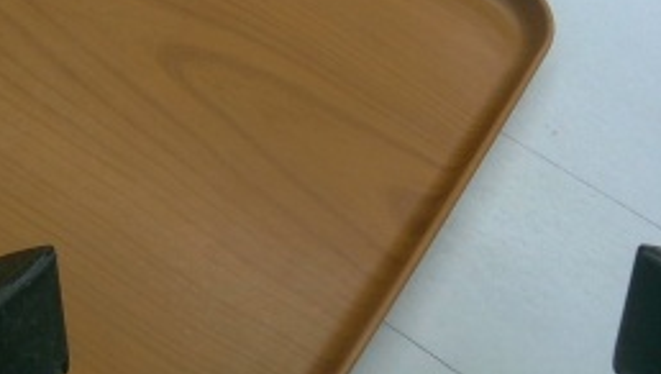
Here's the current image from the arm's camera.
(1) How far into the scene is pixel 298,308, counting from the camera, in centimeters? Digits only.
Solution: 16.4
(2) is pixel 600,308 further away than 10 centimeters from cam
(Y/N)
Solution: Y
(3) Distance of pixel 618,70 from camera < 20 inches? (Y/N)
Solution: Y
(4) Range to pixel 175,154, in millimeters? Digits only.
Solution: 182
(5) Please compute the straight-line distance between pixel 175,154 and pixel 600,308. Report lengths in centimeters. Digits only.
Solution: 14.7
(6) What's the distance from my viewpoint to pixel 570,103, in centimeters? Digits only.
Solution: 22.7
